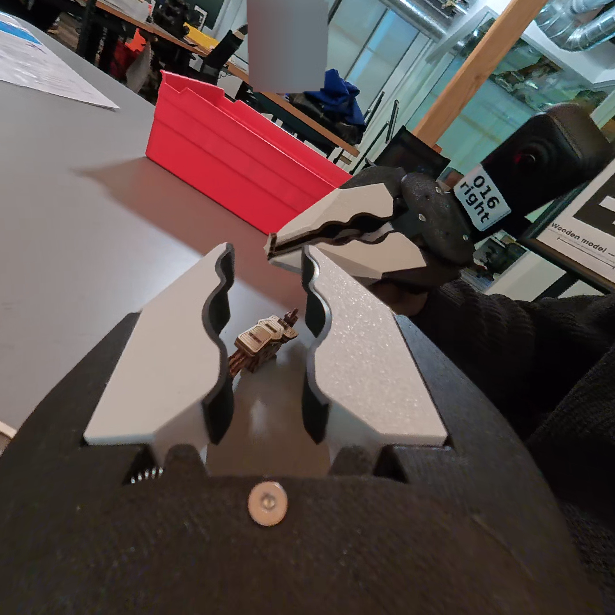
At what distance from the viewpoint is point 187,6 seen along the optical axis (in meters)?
2.739

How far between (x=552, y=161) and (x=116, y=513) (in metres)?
0.236

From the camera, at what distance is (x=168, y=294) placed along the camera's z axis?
97mm

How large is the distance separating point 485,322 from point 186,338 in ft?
1.124

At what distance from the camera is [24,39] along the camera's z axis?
1.496 feet

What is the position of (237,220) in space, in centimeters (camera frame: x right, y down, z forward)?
(-9.4, -11.6, 41.6)

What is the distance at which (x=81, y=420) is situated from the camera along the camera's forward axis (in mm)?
63

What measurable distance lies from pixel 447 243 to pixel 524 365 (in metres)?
0.215

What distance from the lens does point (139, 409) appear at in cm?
6.7

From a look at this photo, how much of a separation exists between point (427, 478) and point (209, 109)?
0.409 metres

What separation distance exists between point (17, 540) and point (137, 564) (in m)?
0.021

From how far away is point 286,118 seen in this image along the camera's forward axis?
1580 mm

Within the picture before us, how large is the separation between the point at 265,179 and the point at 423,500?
38.9cm

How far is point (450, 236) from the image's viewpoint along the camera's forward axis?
231 mm

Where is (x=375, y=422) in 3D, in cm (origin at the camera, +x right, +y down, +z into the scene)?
(1.3, 2.2, 7.0)

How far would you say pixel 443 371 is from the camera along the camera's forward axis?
0.082 m

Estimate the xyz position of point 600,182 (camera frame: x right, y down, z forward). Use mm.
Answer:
(550, -245, 675)

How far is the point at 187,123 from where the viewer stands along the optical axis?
363 millimetres
